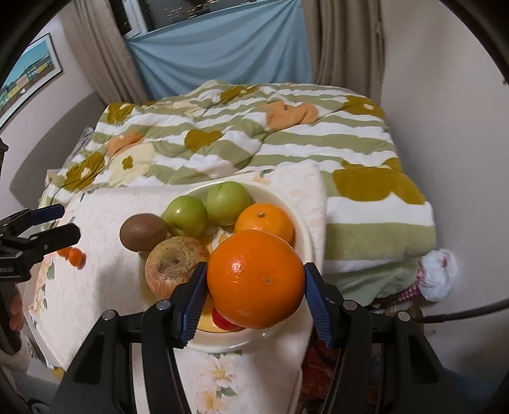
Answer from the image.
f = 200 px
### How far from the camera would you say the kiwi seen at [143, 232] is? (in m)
~0.171 m

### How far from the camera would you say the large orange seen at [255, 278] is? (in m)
~0.091 m

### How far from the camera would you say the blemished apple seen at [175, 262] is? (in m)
~0.158 m

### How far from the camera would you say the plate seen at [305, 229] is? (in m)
~0.189 m

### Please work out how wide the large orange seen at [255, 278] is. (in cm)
~5.3 cm

